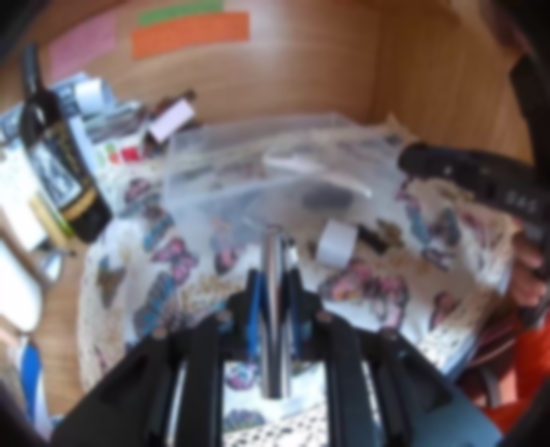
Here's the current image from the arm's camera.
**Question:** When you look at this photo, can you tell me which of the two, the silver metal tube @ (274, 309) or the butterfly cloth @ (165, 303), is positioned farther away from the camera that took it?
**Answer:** The butterfly cloth

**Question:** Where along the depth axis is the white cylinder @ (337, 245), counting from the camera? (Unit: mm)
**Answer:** About 167 mm

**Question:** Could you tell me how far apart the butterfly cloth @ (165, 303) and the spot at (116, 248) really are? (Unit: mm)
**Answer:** About 104 mm

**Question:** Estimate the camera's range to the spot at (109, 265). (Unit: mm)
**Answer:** About 178 mm

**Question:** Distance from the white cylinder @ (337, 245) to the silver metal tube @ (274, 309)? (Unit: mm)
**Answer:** About 89 mm

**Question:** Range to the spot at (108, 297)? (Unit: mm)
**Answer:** About 151 mm

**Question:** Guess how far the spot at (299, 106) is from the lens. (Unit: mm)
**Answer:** About 401 mm

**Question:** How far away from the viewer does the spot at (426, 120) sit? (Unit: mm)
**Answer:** About 314 mm

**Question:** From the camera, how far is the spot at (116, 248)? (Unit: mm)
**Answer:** About 193 mm

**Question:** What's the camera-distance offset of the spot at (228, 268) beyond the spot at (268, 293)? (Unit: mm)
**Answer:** About 82 mm

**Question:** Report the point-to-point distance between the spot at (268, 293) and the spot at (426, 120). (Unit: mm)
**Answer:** About 449 mm

